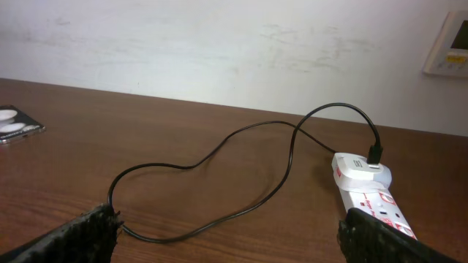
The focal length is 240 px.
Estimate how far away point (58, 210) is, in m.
0.307
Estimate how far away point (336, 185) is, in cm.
39.0
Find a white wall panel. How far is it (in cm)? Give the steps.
Location: (450, 44)
Endpoints: (444, 20), (444, 75)
Size in the image = 75 - 20 = 55 px
True size ~ 11.8 cm
Distance = focal length * true size / size in the image = 240 * 11.8 / 55 = 51.5 cm
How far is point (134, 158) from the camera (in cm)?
41.5
